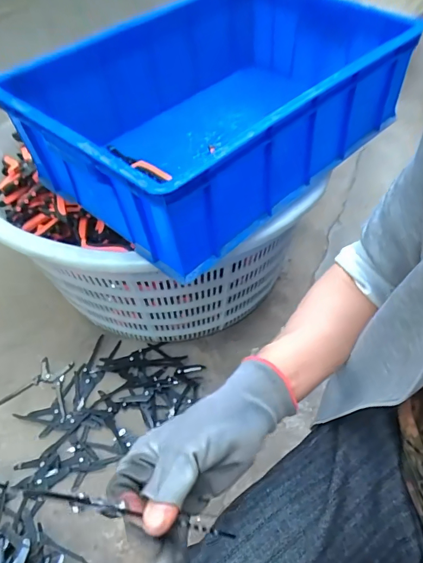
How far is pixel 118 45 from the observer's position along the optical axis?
2.101 feet

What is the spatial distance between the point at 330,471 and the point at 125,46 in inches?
24.42

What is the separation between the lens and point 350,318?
0.363 m

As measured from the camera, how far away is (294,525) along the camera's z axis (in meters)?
0.307

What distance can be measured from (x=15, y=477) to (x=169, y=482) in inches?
22.23

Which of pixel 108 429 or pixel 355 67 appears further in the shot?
pixel 108 429

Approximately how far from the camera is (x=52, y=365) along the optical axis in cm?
83.0

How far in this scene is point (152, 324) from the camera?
76.5 cm

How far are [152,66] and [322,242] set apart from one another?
0.531 meters

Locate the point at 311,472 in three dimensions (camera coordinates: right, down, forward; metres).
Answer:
(0.090, 0.172, 0.350)

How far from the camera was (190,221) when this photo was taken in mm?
487

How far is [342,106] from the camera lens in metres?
0.570

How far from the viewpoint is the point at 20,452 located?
73.2 centimetres

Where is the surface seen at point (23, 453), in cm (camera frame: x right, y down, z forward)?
(-32.1, 29.9, 73.1)

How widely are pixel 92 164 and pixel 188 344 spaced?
0.439m

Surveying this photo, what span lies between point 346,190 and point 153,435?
37.21 inches

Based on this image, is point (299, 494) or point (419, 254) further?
point (299, 494)

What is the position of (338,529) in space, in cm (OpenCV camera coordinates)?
(10.3, 20.2, 31.2)

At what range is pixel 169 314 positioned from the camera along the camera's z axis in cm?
73.5

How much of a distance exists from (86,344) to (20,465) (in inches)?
9.67

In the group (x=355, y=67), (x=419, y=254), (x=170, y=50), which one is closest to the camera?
(x=419, y=254)

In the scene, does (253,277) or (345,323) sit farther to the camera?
(253,277)

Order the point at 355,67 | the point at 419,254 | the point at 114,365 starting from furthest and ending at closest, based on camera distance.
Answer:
the point at 114,365 → the point at 355,67 → the point at 419,254
